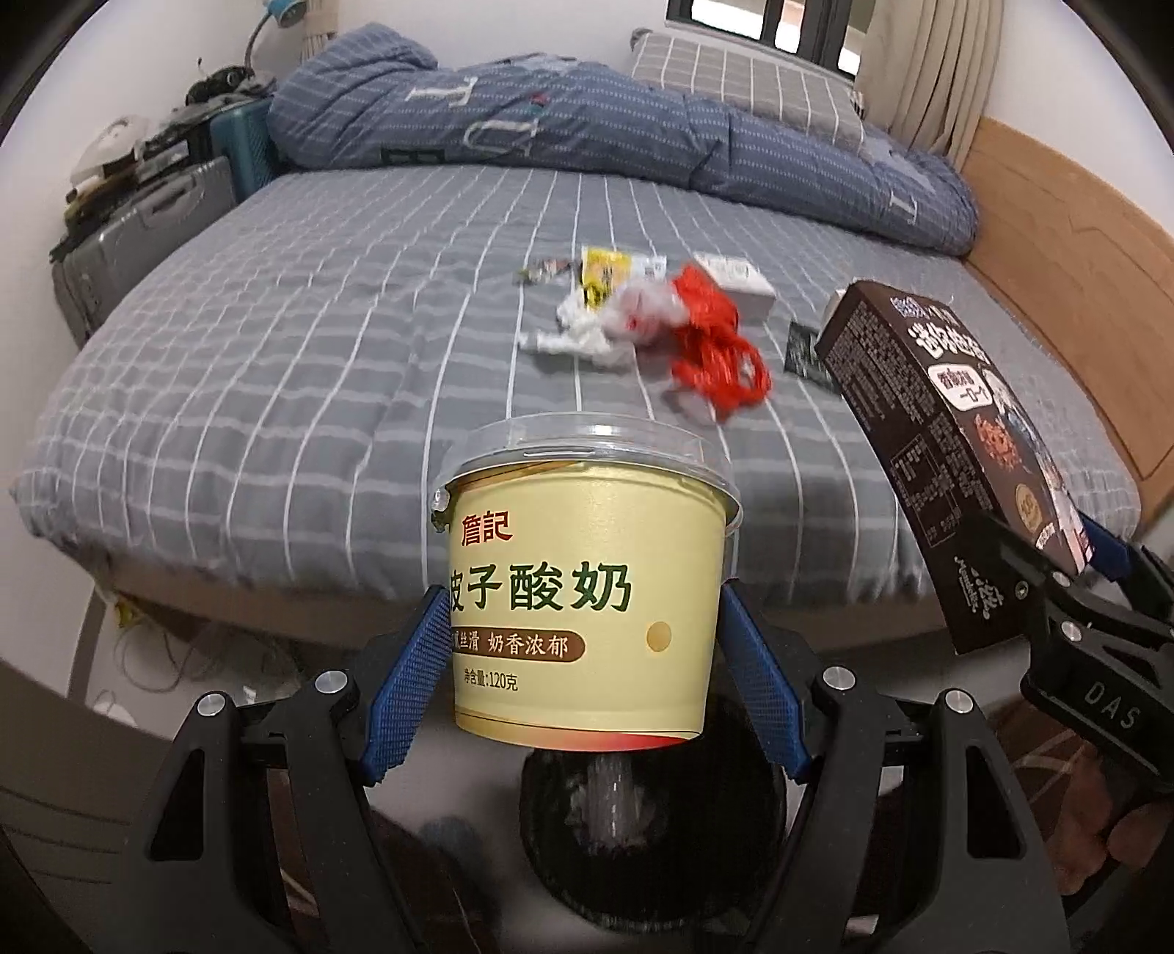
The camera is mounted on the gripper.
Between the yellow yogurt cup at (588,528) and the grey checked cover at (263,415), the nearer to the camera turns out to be the yellow yogurt cup.
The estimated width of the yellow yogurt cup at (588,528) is 2.4 in.
